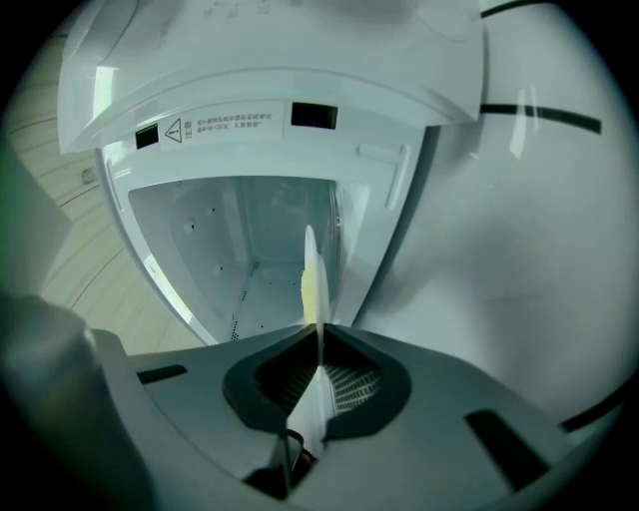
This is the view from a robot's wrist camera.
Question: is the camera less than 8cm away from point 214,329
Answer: no

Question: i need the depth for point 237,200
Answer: 28.8cm

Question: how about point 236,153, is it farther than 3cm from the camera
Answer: yes

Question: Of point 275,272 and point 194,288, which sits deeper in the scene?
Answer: point 275,272

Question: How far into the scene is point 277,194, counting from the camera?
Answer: 31.5cm

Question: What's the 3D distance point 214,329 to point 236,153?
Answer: 23.9cm

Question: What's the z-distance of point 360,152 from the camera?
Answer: 7.2cm

